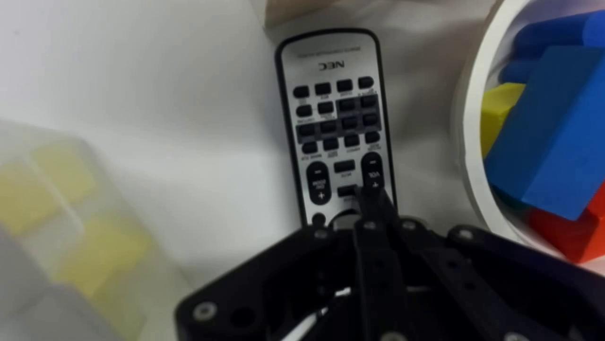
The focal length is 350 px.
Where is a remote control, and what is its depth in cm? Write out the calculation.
Pixel: (328, 62)
Opposite edges: (324, 30), (350, 211)
Size in pixels = √((350 − 324)² + (211 − 30)²) = 183 px
Real size ≈ 9.4 cm
Depth = focal length × real size / size in pixels = 350 × 9.4 / 183 = 18.0 cm
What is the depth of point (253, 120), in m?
0.19
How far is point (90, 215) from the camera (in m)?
0.18
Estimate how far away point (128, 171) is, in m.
0.18
